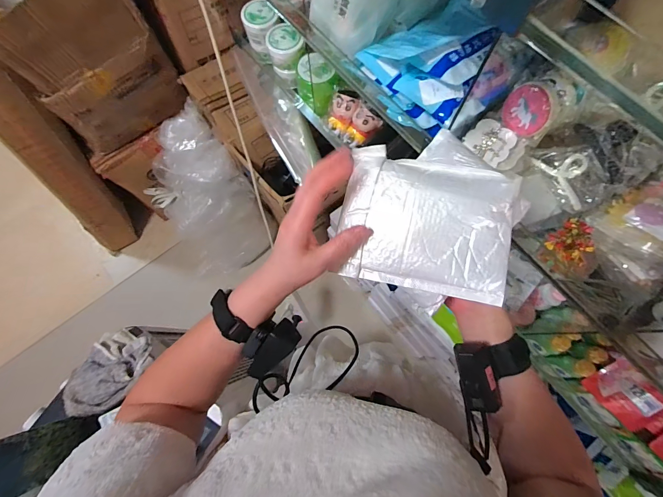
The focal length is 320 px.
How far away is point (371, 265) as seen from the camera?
330mm

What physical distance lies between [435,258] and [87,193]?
135.1 centimetres

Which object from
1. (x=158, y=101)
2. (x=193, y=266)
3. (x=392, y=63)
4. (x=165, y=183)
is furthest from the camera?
(x=193, y=266)

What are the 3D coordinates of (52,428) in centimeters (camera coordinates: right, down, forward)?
(-42.3, 27.3, 48.4)

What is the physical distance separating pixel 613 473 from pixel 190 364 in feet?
2.830

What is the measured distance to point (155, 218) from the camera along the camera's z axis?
150.6cm

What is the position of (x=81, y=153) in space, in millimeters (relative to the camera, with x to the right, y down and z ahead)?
(-822, -311, 1050)

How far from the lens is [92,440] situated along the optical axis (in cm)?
26.9

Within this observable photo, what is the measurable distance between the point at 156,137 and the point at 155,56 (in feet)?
0.880

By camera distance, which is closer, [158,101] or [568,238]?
[568,238]

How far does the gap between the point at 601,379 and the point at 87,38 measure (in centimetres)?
134.4

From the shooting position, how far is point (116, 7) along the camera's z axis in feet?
2.610

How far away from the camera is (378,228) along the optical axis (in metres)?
0.325

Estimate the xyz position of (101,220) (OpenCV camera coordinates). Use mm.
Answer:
(-963, -117, 1340)

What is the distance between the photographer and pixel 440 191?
30.8 centimetres

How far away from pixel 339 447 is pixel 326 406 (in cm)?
4.0

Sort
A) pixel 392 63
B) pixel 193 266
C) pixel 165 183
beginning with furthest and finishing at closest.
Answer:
pixel 193 266
pixel 165 183
pixel 392 63

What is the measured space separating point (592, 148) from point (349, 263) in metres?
0.384

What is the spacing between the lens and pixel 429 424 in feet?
0.885

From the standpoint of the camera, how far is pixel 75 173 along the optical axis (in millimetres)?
1081

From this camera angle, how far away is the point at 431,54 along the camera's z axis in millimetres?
478

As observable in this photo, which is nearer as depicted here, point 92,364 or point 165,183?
point 92,364

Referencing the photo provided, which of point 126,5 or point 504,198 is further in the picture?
point 126,5
